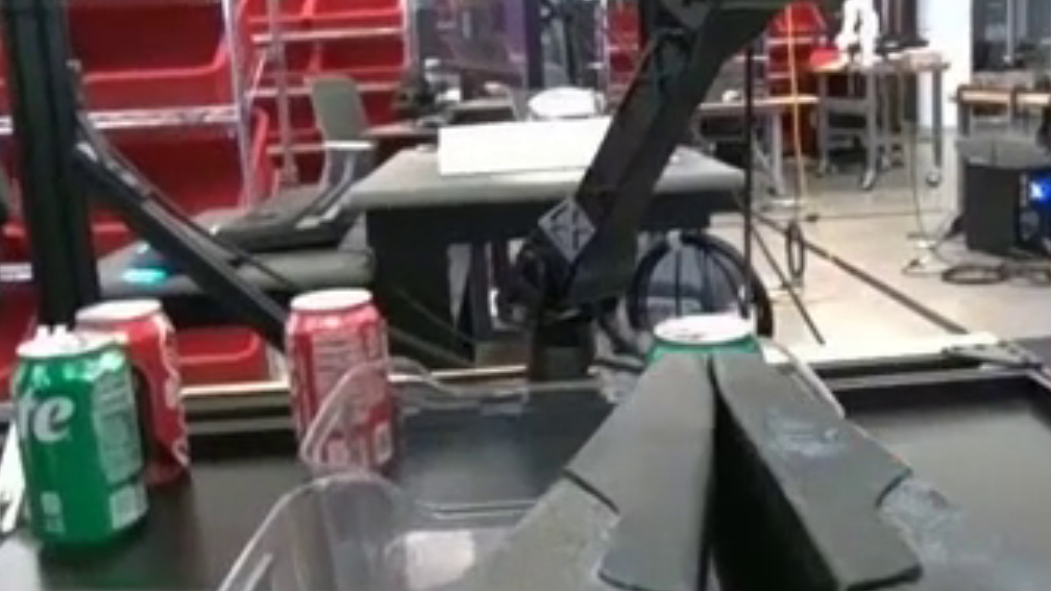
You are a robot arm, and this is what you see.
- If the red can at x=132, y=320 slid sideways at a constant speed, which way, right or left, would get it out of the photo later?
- right
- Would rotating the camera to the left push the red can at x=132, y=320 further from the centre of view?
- no
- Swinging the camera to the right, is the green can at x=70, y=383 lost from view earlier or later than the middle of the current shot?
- earlier
